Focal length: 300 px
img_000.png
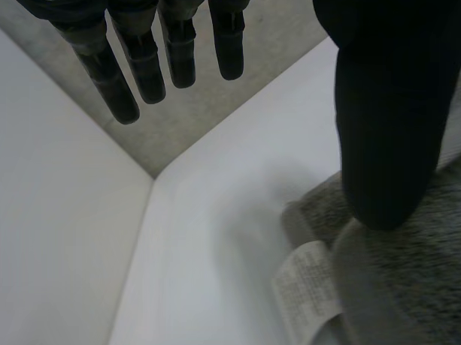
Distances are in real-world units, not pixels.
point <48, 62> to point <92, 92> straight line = 0.084m
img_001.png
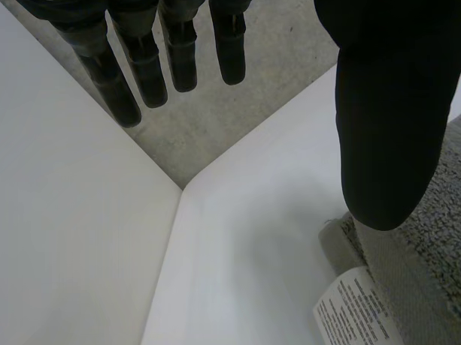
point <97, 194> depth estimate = 0.374m
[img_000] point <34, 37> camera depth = 0.500m
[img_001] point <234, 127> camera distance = 0.582m
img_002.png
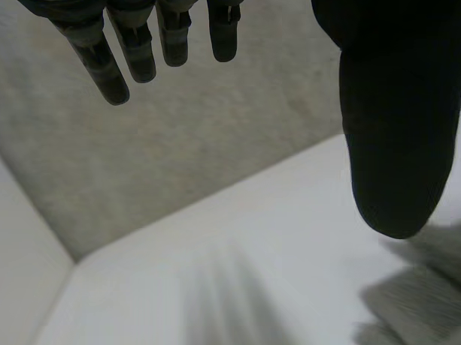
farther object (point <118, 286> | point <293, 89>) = point <293, 89>
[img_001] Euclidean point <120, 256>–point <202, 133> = 0.309m
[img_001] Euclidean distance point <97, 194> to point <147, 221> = 0.084m
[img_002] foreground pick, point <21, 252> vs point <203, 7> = point <21, 252>
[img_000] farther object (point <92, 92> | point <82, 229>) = point <92, 92>
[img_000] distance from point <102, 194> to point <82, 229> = 0.087m
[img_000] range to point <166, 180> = 0.537m
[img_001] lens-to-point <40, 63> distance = 0.462m
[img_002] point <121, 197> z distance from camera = 0.638m
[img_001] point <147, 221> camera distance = 0.427m
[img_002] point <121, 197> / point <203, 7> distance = 0.428m
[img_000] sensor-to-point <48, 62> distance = 0.517m
